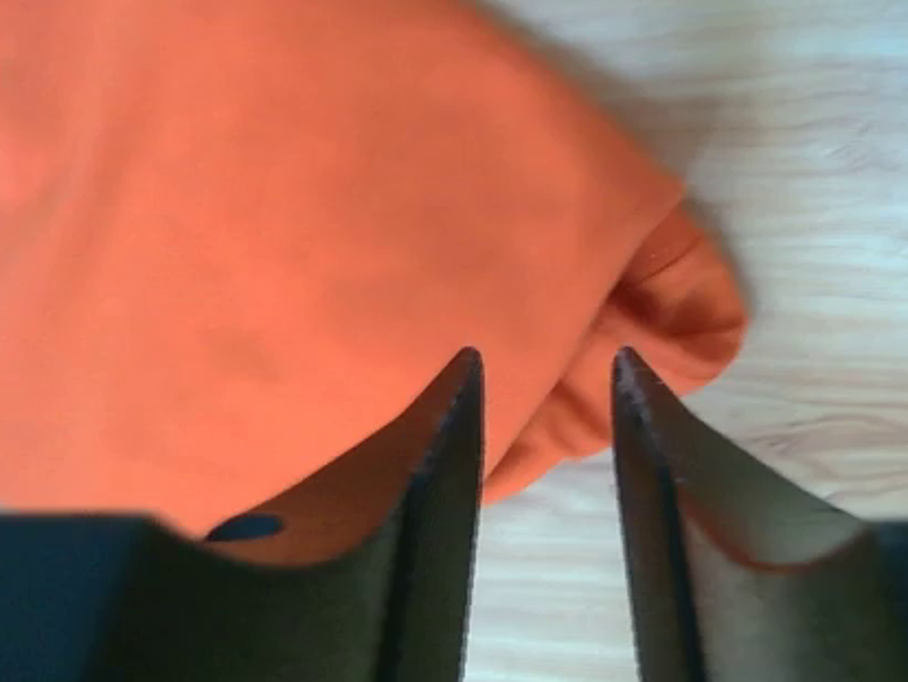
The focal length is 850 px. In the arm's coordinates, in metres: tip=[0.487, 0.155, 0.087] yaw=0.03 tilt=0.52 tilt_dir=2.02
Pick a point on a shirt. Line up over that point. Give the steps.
Shirt: at (191, 176)
Going straight down, the gripper lands at: (593, 280)
Offset right in the picture ~ -0.097 m
Offset up in the picture ~ 0.017 m
Picture right, in the arm's axes = (cos(yaw), sin(yaw)) = (cos(0.03), sin(0.03)) = (1.000, 0.030)
Picture up, in the arm's axes = (-sin(yaw), cos(yaw)) = (-0.030, 1.000)
Move = offset right * picture right + offset up * picture up = -0.097 * (1.000, 0.030) + 0.017 * (-0.030, 1.000) = (-0.098, 0.014) m
Goal = tip + move = (0.487, 0.155) + (-0.098, 0.014) = (0.389, 0.169) m
Distance to move = sqrt((-0.098)**2 + 0.014**2) = 0.099 m
Lined up before moving (within 0.02 m)? 0.099 >= 0.02, so no
